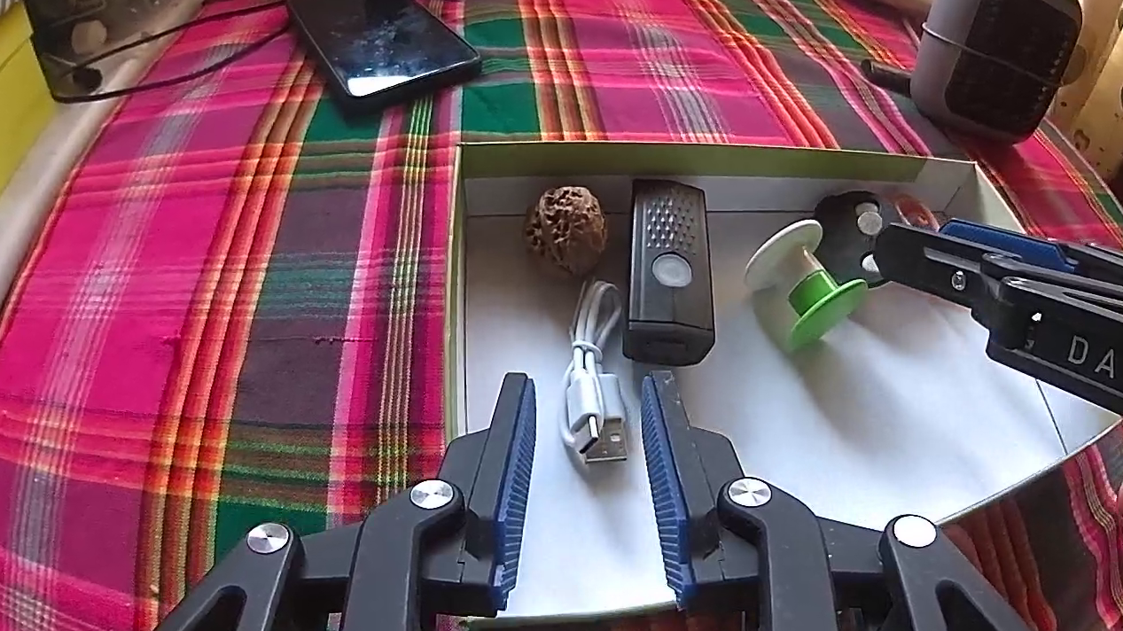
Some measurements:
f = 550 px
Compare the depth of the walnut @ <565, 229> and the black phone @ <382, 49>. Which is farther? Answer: the black phone
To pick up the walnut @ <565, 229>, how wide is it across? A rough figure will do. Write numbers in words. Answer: three centimetres
